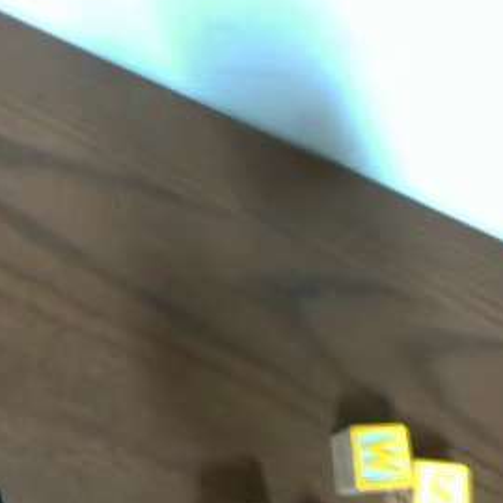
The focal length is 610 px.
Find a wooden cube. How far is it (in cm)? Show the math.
Pixel: (371, 446)
Edges: (334, 461), (410, 455)
Apparent size = √((410 − 334)² + (461 − 455)²) = 76 px
Physical size ≈ 3.8 cm
Distance = focal length × physical size / apparent size = 610 × 3.8 / 76 = 30.5 cm
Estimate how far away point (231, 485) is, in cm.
29.8
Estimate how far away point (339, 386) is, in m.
0.332
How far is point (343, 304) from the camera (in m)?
0.349
